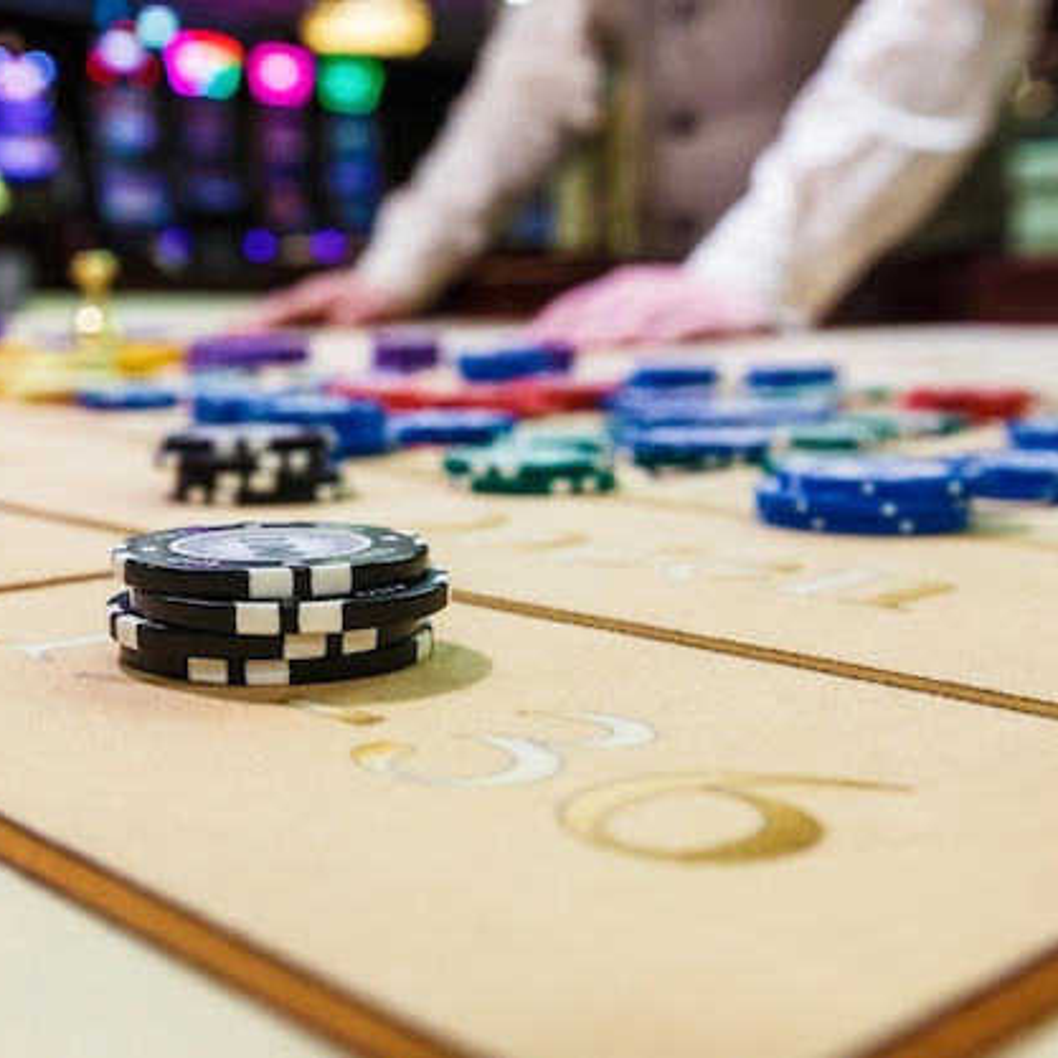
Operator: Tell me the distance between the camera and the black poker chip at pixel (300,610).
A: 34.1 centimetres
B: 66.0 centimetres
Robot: A
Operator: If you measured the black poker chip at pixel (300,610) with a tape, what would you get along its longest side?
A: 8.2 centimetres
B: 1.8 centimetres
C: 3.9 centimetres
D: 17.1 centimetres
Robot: C
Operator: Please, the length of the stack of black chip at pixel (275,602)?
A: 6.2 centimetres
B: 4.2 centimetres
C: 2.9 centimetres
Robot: B
